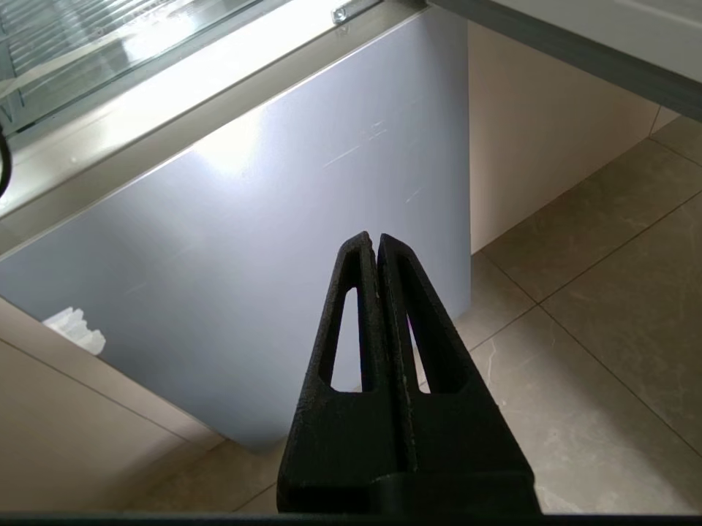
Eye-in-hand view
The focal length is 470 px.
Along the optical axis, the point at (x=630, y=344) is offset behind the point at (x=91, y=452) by eighteen centimetres.
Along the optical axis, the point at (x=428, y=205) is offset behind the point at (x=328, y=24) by twenty-two centimetres.
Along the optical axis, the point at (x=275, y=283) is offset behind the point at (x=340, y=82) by sixteen centimetres.
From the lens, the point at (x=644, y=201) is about one hundred twenty-four centimetres away.
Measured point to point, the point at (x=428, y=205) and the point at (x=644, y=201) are seventy-eight centimetres apart.
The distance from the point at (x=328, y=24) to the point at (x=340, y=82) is eight centimetres.
